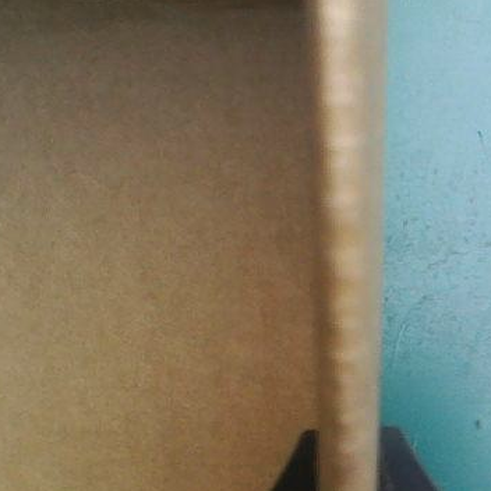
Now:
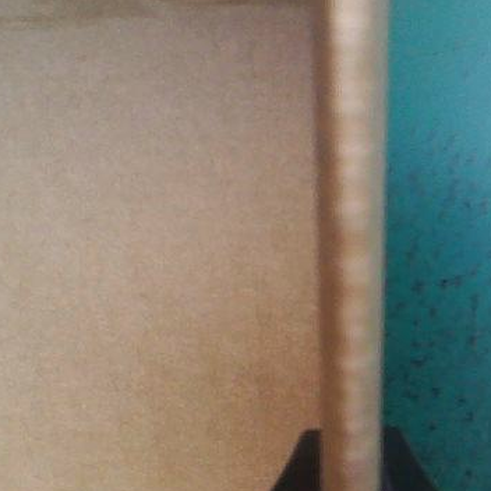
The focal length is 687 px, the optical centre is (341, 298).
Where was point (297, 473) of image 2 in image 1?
on the gripper
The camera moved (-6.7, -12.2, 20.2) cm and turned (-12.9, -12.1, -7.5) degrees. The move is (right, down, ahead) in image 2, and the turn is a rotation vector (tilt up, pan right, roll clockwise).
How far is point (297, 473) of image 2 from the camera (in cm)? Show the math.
Same point in image 1: it moves with the camera, so can't triangulate
Depth by eye ≈ 10.1 cm
